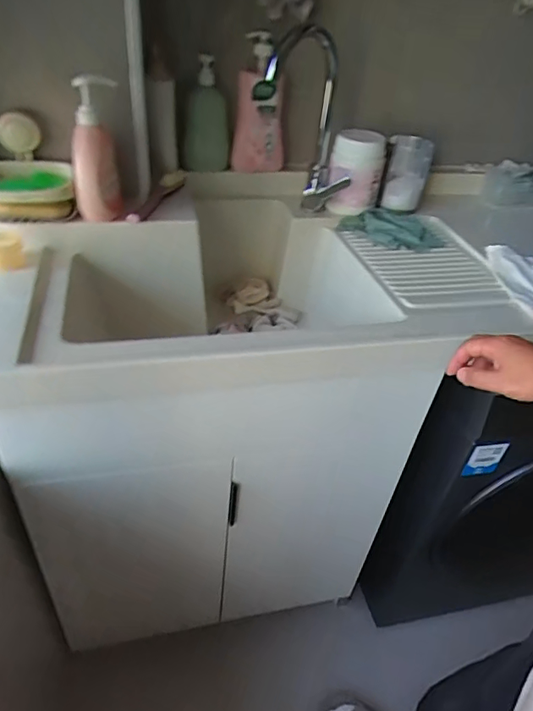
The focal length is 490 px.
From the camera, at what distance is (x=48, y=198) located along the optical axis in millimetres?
804

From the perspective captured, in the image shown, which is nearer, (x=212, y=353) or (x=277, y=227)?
(x=212, y=353)

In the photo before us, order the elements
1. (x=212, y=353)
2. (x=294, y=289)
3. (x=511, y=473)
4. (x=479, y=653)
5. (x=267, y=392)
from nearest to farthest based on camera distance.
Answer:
(x=212, y=353), (x=267, y=392), (x=511, y=473), (x=294, y=289), (x=479, y=653)

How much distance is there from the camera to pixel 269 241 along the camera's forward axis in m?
1.104

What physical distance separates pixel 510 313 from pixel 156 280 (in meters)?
0.631

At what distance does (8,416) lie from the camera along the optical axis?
0.638 metres

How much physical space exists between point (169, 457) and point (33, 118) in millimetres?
599

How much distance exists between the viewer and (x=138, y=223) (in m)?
0.874

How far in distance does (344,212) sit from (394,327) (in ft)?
1.560

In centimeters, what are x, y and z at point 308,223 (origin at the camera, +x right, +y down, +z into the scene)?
(9.0, -28.4, 106.4)

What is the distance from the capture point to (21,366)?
0.596 meters

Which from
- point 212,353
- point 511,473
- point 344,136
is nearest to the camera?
point 212,353

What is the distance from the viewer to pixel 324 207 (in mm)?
1106

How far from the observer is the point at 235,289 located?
117.5 cm

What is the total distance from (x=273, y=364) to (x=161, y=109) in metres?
0.644

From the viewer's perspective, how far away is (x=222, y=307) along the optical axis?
1206 mm

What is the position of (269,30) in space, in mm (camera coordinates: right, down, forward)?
(6, -685, 1040)

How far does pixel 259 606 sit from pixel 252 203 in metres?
0.935

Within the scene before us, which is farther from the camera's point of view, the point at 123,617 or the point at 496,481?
the point at 123,617

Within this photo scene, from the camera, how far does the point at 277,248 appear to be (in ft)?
3.645

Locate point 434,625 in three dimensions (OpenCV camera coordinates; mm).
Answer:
(466, 748, 1367)

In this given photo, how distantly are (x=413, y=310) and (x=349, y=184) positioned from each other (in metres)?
0.352

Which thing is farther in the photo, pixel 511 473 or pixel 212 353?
pixel 511 473
